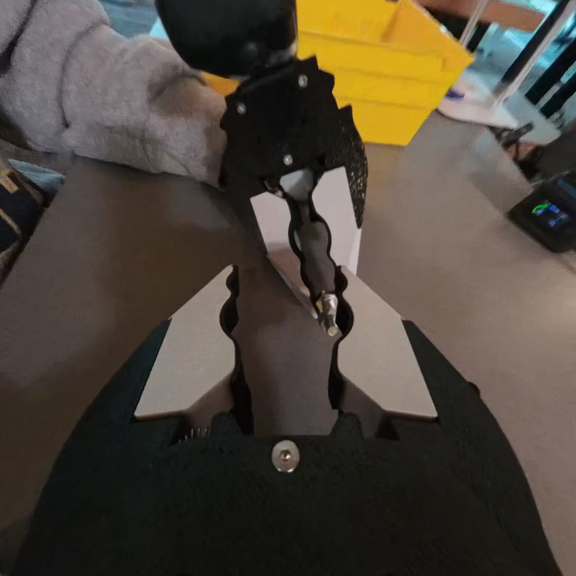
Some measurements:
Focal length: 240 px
**For this image, determine the depth of point (271, 160).
(A) 6.2 in
(B) 2.5 in
(C) 1.6 in
(D) 4.0 in**
A

**How far away does point (233, 284) sit from the point where this was shot?
(A) 4.9 in
(B) 9.7 in**
A

**How much farther from the camera is point (538, 147) than point (7, 127)?
(A) 14.0 in
(B) 8.1 in**
B

